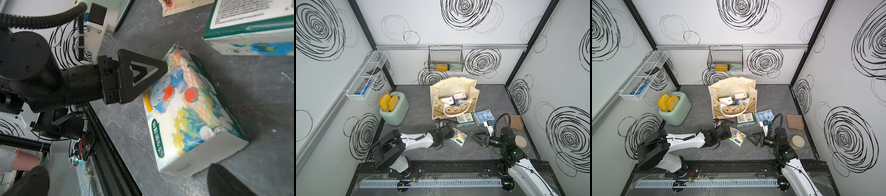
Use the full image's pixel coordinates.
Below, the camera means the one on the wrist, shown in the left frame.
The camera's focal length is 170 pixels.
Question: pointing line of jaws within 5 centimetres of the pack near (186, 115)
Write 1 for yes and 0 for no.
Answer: 0

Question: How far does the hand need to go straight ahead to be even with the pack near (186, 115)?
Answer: about 8.7 centimetres

